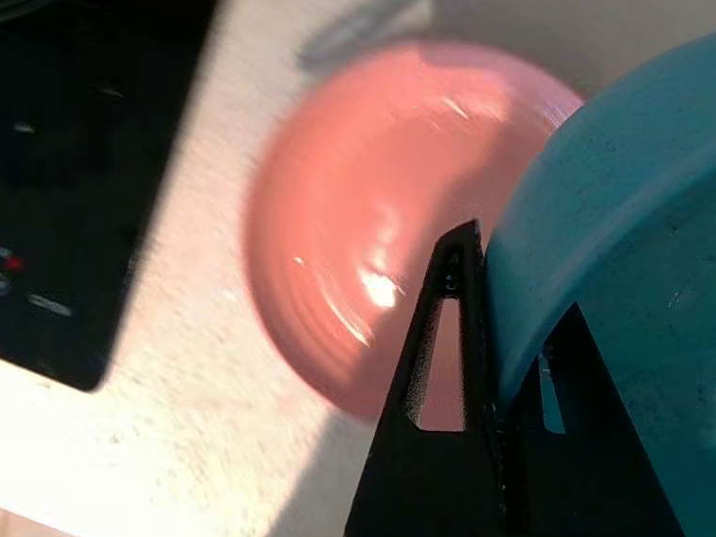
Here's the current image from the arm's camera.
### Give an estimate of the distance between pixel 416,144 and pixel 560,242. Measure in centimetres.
22.2 centimetres.

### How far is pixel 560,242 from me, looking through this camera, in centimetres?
9.4 centimetres.

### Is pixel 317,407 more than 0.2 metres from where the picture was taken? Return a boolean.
True

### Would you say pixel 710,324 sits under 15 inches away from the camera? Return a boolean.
True

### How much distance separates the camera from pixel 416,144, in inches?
12.1 inches.

